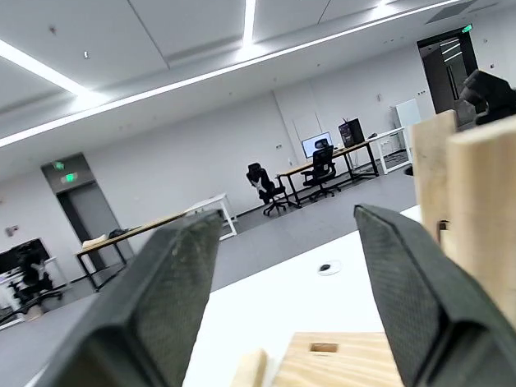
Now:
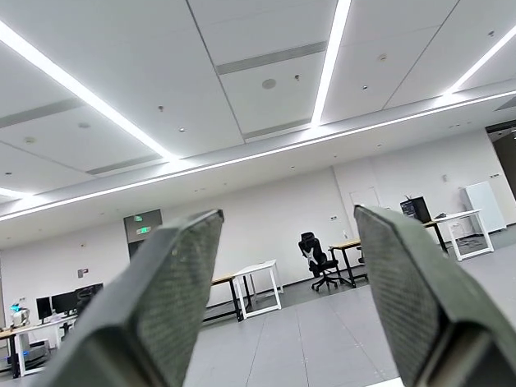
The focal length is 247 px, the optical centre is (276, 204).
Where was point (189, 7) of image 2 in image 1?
out of view
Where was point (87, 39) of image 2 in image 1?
out of view
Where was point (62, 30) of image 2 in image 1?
out of view
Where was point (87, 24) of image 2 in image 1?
out of view
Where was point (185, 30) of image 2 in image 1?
out of view
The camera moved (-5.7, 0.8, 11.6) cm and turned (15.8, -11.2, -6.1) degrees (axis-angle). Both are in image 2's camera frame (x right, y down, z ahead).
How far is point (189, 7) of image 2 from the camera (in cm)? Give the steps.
In image 1: out of view, so can't triangulate
Depth ~ 163.2 cm
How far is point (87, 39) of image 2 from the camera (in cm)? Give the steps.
In image 1: out of view, so can't triangulate
Depth ~ 163.8 cm
